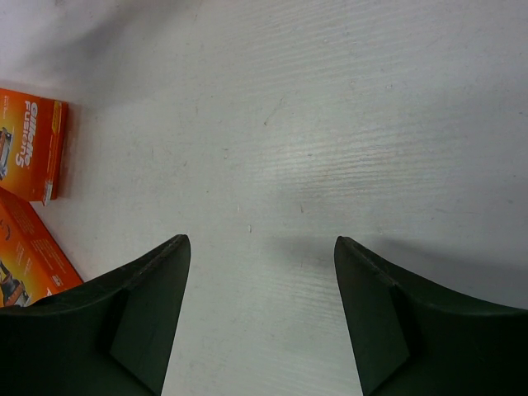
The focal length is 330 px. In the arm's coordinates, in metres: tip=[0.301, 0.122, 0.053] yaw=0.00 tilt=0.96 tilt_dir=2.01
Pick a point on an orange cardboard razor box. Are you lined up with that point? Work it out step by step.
Orange cardboard razor box: at (34, 120)
Where the gripper would land if lowered straight down: (302, 226)
Offset right in the image ≈ -0.256 m
Offset up in the image ≈ 0.084 m
Image right, in the arm's axes = (cos(yaw), sin(yaw)) = (cos(0.00), sin(0.00)) = (1.000, 0.000)
Image up, in the arm's axes = (-sin(yaw), cos(yaw)) = (0.000, 1.000)
Move = offset right * image right + offset up * image up = -0.256 * (1.000, 0.000) + 0.084 * (0.000, 1.000) = (-0.256, 0.084) m
Goal = tip + move = (0.301, 0.122) + (-0.256, 0.084) = (0.045, 0.206) m
Distance to move = sqrt((-0.256)^2 + 0.084^2) = 0.269 m
Lined up (within 0.02 m)? 0.269 >= 0.02, so no
